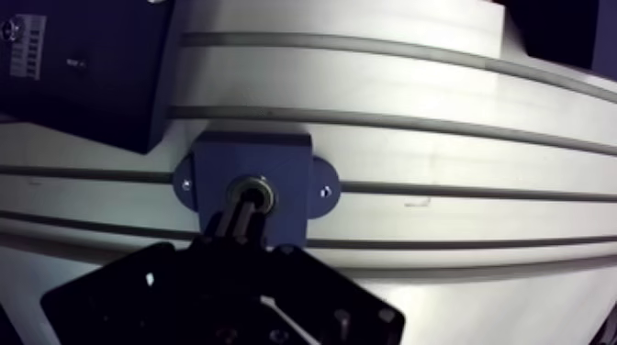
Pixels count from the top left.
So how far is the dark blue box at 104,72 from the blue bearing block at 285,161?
distance from the dark blue box at 104,72 to the blue bearing block at 285,161 is roughly 14.3 cm

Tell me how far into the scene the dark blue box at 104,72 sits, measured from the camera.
From the lens, the dark blue box at 104,72 is about 20.7 cm away.

